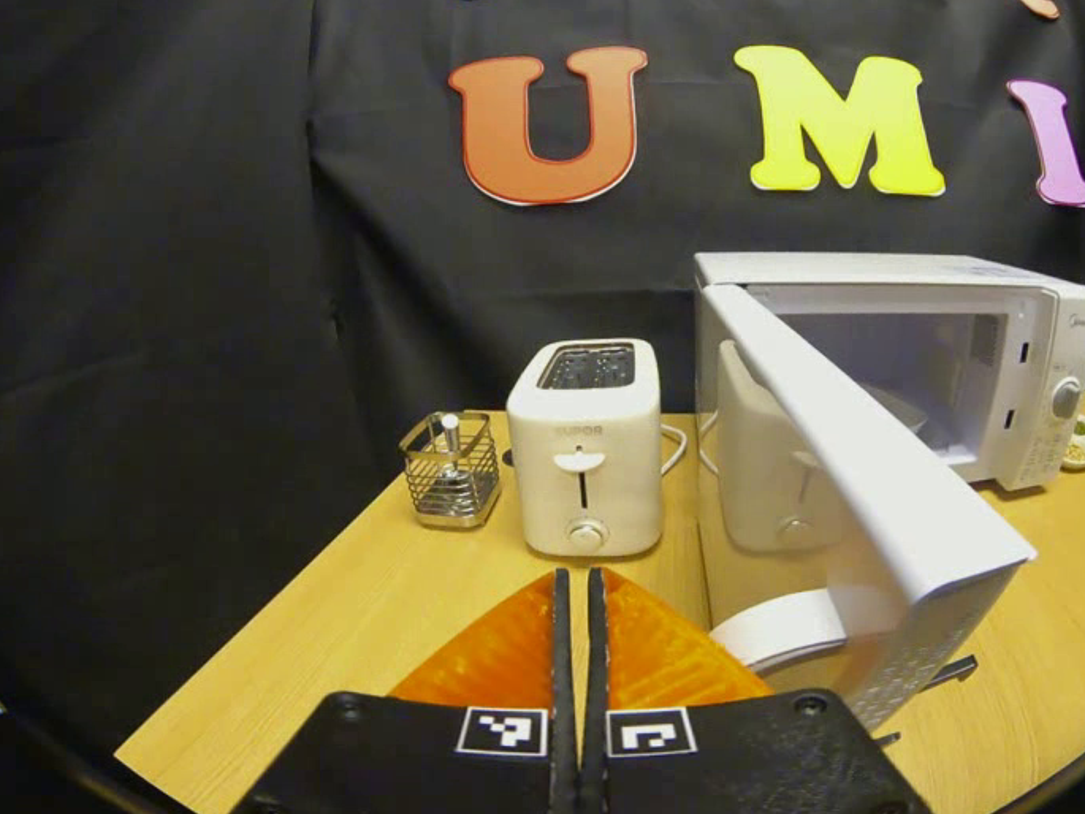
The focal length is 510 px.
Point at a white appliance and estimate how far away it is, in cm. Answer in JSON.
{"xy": [588, 388], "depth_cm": 40.1}
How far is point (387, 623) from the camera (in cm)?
32.0
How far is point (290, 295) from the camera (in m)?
0.690
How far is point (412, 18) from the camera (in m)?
0.641
